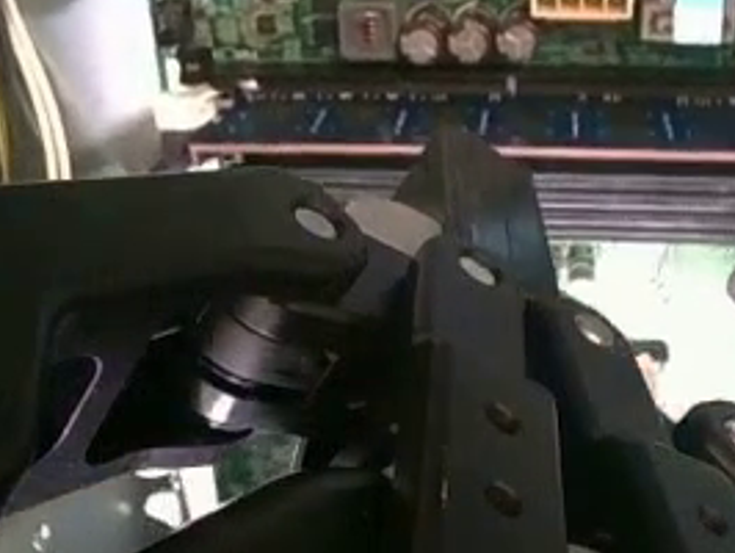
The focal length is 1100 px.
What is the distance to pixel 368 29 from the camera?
206 mm

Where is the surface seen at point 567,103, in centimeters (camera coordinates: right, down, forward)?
(3.7, -3.2, 19.7)

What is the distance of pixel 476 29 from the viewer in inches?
7.79

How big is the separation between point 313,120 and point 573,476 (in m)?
0.110

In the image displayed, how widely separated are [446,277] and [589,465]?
25 mm

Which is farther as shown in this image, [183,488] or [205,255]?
[183,488]

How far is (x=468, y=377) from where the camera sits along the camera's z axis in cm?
9.6

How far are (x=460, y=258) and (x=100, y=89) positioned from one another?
14.3 cm

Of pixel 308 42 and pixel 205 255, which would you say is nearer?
pixel 205 255

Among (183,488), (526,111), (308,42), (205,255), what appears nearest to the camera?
(205,255)

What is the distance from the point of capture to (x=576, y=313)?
0.411 feet

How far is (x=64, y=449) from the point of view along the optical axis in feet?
0.314

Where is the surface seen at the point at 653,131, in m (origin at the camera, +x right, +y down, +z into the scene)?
(0.050, -0.025, 0.187)

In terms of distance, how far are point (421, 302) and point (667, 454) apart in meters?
0.028

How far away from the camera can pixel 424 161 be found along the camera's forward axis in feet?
0.496

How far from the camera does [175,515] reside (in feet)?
0.828

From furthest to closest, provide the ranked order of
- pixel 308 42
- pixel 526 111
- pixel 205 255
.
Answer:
pixel 308 42 > pixel 526 111 > pixel 205 255

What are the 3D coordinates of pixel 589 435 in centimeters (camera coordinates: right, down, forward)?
(2.1, 1.5, 10.4)

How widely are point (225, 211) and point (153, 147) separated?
0.145 metres

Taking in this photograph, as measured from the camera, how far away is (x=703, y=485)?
95 mm

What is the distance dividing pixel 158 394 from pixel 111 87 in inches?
5.75

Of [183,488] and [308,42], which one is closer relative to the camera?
[308,42]

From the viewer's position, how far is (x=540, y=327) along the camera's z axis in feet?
0.398
